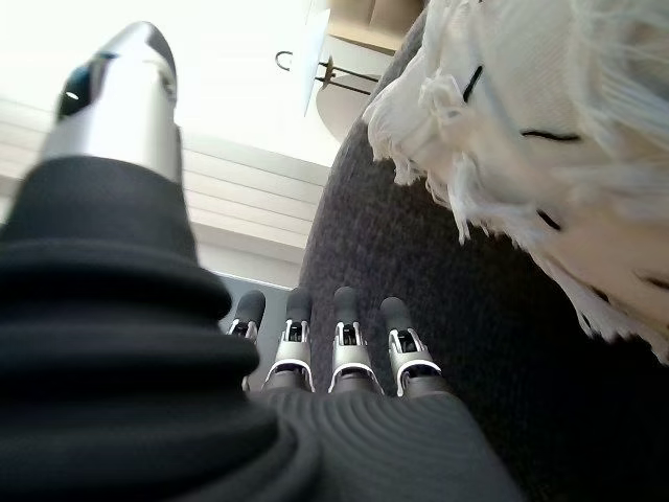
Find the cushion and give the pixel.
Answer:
[533,127]

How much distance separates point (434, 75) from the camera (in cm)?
16.7
